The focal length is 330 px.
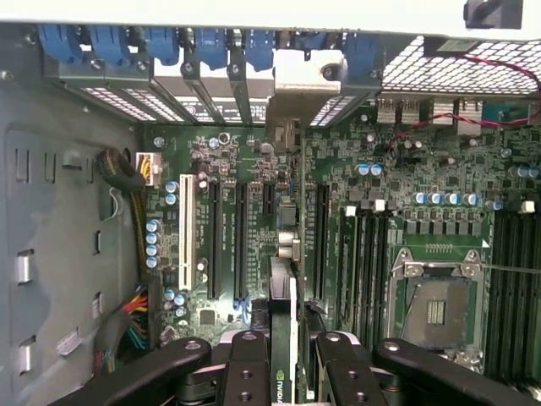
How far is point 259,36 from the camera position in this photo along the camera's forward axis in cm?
13.0

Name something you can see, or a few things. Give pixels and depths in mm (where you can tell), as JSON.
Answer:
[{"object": "empty processor socket", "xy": [435, 308], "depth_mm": 265}, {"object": "motherboard", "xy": [398, 185], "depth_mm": 259}, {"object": "gpu", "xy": [286, 297]}]

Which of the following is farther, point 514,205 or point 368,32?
point 514,205

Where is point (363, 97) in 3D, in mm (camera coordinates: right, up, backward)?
(46, 54, -164)

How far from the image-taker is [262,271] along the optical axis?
0.856 ft

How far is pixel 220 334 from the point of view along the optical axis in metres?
0.262

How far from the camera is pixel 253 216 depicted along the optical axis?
0.259 metres

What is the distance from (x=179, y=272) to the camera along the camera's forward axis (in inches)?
9.63

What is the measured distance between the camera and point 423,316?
0.264 m

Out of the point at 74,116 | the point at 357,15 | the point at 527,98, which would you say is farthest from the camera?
the point at 527,98

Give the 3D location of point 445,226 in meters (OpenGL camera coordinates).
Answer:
(0.136, -0.015, -0.256)

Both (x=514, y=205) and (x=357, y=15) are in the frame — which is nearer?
(x=357, y=15)

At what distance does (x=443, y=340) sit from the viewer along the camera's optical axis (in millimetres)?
265

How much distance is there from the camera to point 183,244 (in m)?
0.246

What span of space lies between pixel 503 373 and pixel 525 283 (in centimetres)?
7.5

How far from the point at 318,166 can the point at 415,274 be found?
11.3 cm

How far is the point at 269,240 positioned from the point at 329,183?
0.064 metres

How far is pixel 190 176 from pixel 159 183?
28 millimetres
